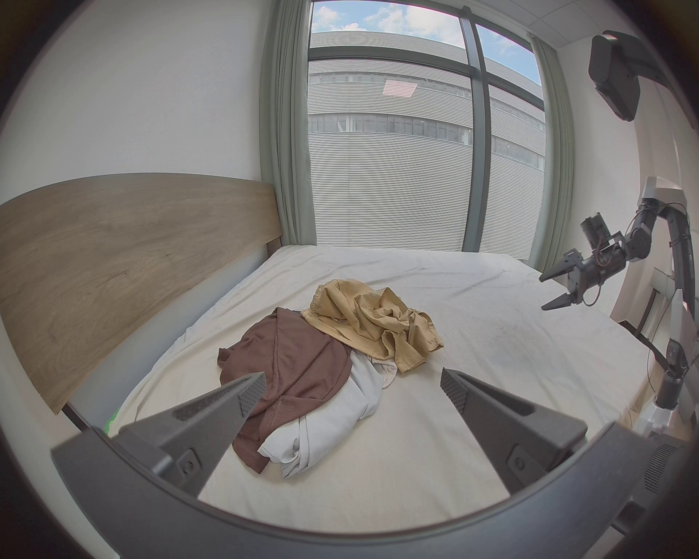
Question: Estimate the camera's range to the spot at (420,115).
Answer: 115.0 centimeters

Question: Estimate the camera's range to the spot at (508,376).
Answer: 34.3 centimeters

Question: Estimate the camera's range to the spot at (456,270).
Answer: 98.5 centimeters

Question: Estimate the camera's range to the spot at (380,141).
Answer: 125.1 centimeters

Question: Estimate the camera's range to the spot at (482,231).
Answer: 139.1 centimeters

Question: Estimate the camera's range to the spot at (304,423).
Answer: 24.4 centimeters

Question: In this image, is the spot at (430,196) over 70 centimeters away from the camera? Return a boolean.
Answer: true

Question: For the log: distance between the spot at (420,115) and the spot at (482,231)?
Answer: 109.0 centimeters

